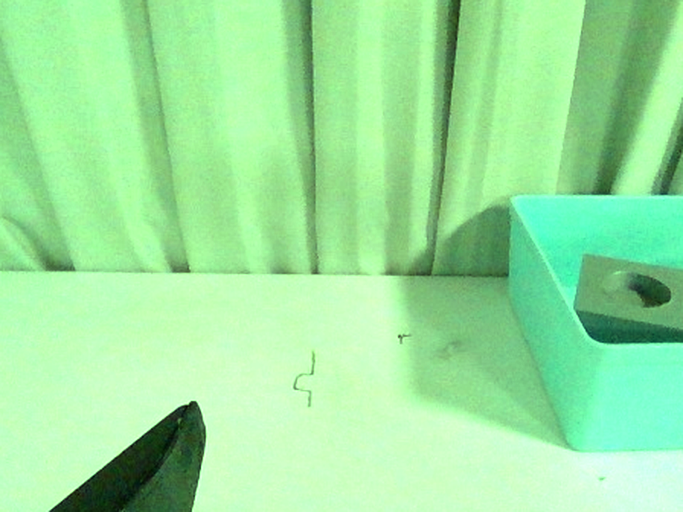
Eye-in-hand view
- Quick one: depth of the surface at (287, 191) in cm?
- 59.3 cm
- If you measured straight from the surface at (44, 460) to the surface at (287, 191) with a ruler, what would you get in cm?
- 30.4 cm
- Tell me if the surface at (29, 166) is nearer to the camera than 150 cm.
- Yes
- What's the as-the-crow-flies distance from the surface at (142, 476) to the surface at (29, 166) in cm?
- 60.4 cm
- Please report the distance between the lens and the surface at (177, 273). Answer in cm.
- 65.3 cm
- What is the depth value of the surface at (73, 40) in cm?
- 52.1 cm
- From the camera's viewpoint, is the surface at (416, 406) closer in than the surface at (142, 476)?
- No
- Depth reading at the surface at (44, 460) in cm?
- 43.6 cm
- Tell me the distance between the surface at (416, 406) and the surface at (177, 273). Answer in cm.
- 31.1 cm
